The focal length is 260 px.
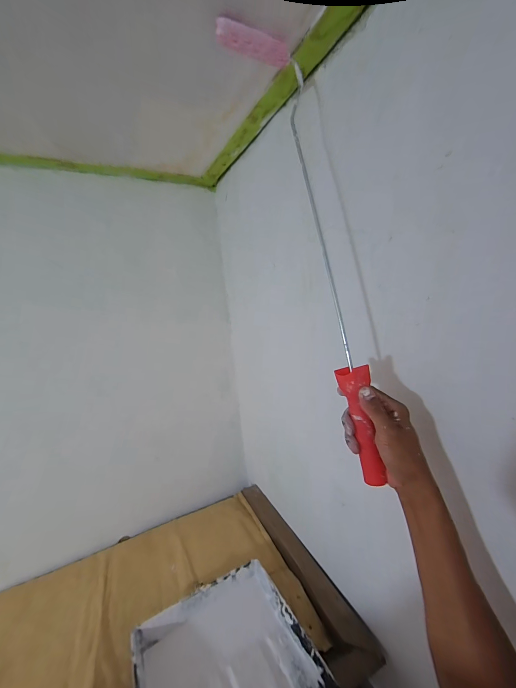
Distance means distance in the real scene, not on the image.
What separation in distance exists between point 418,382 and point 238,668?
0.634 meters

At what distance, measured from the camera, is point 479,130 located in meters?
0.280

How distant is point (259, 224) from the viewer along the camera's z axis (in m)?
0.690

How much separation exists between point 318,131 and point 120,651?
107.9 cm

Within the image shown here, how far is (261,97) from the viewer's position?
471 millimetres

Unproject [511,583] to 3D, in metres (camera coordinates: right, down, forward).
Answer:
(0.292, 0.275, 0.303)

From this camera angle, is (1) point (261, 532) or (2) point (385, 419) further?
(1) point (261, 532)

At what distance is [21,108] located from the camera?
46.0 centimetres

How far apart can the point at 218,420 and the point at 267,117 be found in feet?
3.034

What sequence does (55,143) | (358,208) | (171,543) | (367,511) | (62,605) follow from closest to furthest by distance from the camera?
(358,208), (367,511), (55,143), (62,605), (171,543)

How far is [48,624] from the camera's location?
2.021 ft

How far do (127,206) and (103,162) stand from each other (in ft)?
0.447

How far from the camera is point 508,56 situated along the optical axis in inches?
10.39

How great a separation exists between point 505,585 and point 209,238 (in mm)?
974

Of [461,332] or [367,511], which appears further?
[367,511]

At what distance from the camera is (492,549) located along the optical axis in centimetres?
31.3

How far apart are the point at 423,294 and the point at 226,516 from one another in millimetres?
896

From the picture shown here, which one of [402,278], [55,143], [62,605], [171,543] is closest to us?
[402,278]

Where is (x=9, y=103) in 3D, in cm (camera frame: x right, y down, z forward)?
(-41.9, -40.5, 44.4)

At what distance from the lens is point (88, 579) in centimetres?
71.2

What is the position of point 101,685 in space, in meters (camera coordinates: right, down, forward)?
(-0.292, 0.638, 0.492)

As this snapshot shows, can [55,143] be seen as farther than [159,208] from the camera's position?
No

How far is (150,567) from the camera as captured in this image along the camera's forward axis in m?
0.739
